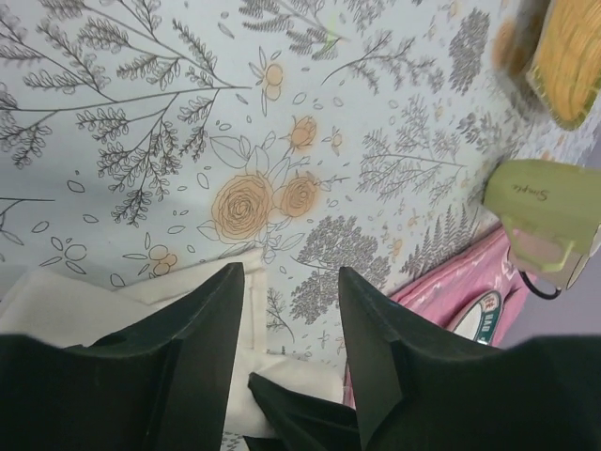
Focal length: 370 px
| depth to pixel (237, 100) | 17.9 cm. |
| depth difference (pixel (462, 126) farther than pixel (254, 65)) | 15.2 cm. |
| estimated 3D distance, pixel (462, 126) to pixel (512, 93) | 9.3 cm. |
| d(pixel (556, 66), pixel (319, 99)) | 34.3 cm. |
